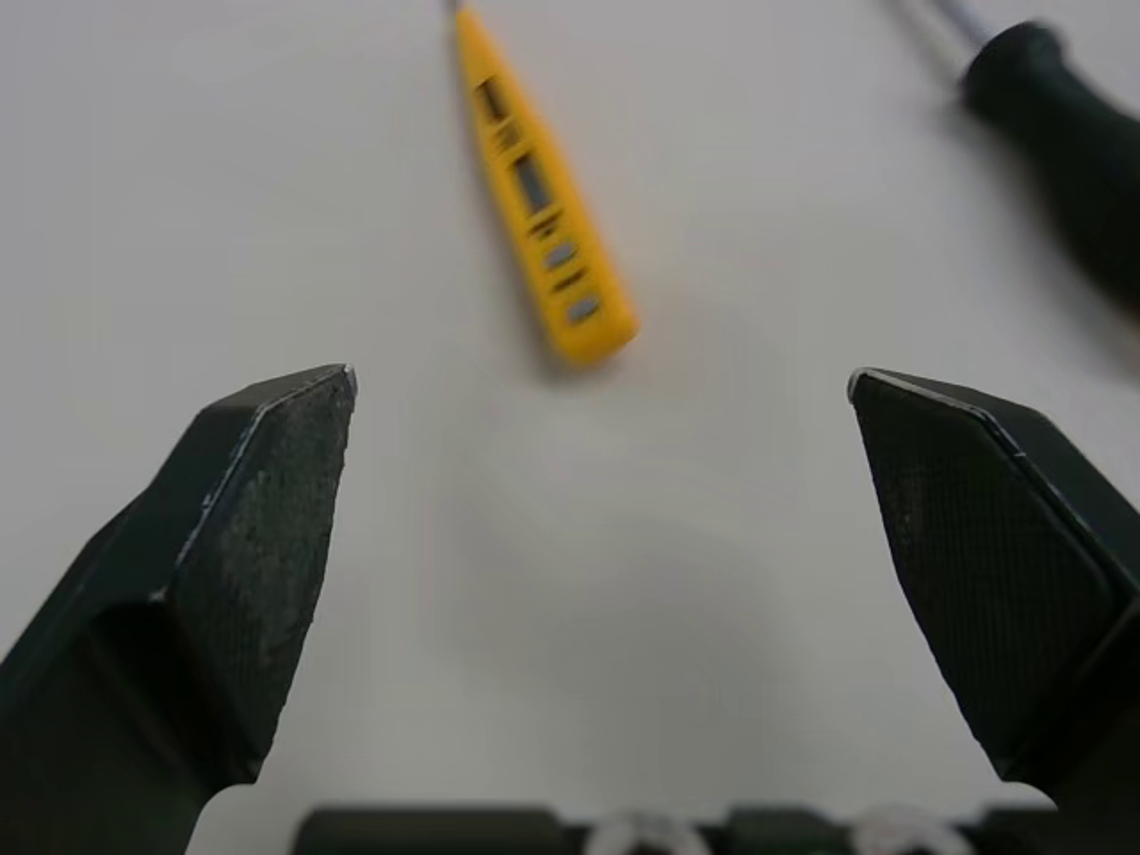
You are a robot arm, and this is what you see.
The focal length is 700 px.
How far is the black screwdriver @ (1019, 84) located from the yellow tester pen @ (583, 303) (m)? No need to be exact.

0.12 m

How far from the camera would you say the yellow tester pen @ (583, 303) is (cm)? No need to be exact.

14 cm

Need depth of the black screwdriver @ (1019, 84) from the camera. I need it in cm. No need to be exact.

16 cm

